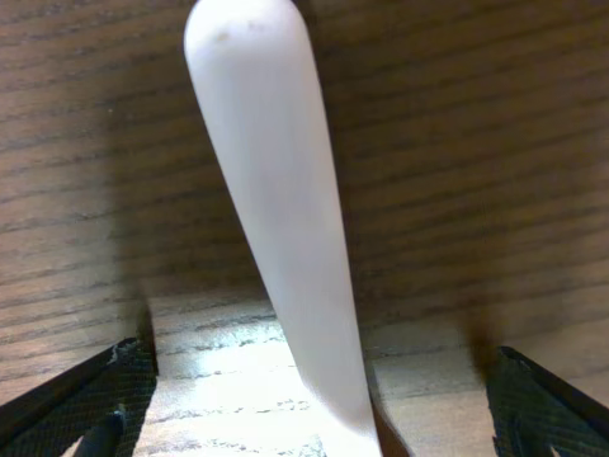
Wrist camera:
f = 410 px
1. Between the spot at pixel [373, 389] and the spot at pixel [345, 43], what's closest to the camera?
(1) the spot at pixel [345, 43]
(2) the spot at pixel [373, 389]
(1)
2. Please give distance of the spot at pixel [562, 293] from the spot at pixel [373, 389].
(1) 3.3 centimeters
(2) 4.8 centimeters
(2)
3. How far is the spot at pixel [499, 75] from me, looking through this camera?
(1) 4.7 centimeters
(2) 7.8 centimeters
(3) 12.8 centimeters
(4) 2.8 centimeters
(2)
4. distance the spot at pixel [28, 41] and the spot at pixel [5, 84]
1.0 centimeters
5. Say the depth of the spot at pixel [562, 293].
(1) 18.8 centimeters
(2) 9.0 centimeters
(2)
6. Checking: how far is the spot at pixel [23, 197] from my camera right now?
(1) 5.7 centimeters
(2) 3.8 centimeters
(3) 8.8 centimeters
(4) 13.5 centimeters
(3)
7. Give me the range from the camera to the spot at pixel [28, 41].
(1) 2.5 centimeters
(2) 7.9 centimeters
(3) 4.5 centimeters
(2)
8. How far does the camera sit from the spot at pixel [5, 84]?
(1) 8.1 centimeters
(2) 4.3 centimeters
(1)
